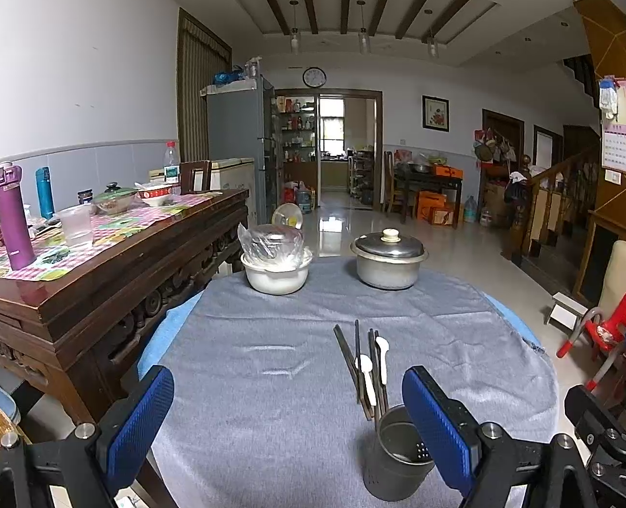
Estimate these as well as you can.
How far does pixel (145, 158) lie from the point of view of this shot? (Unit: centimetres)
Close to 192.8 cm.

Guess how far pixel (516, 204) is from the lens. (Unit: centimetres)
About 271.5 cm.

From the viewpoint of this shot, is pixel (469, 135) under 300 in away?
yes

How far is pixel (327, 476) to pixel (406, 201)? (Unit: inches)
Roughly 173.2 in.

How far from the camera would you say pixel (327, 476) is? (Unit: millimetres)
Estimated at 286 mm.

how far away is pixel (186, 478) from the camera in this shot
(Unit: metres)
Its depth is about 0.262 m.

